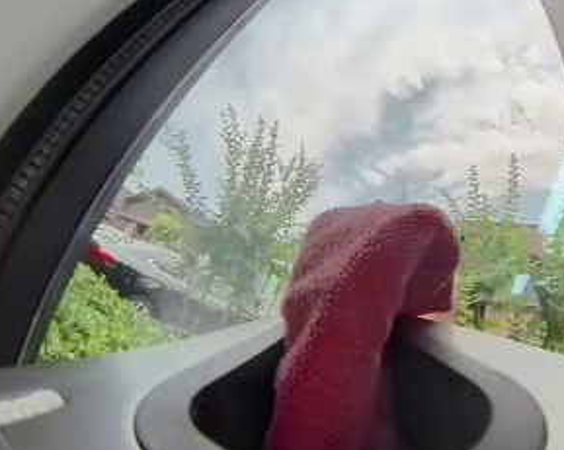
Where along the depth axis is point (x=254, y=211), counting from the camera? Answer in millimetres. Answer in JSON.
=> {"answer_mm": 3243}
Of point (x=127, y=156) and point (x=254, y=234), is the latter farther from the camera? Answer in JSON.
=> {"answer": true}
Using depth, how far is point (x=116, y=121) from point (x=254, y=234)? Answer in millimetres. Answer in JSON.
=> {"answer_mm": 2965}
Camera-wise, point (x=225, y=269) or point (x=108, y=0), which is closer? Answer in JSON.
=> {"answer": "point (x=108, y=0)"}
Say how far point (x=108, y=0) is from point (x=127, y=156). Answer in millimetres. Answer in JSON.
=> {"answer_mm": 220}
What distance is point (x=116, y=121) from the camera at? Answer in millimetres. Answer in JSON.
=> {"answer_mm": 340}
What's the spatial distance between point (x=254, y=211) and point (x=225, y=269)? Answer in millimetres. Answer in JSON.
=> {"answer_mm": 744}
So is point (x=90, y=43) further from the camera than 180 millimeters, would you say? Answer in JSON.
=> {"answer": true}
